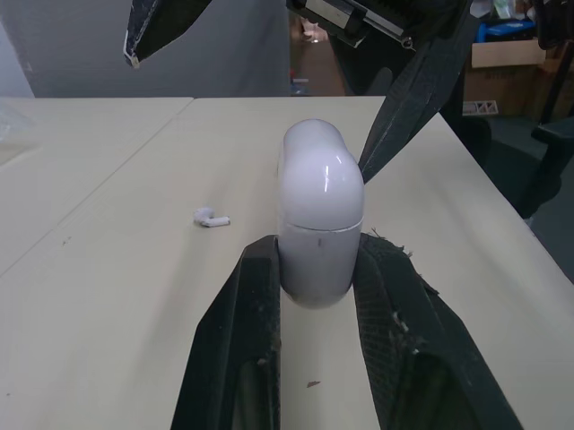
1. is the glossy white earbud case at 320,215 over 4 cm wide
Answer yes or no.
No.
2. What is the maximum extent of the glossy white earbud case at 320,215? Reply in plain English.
It's 4.9 cm long.
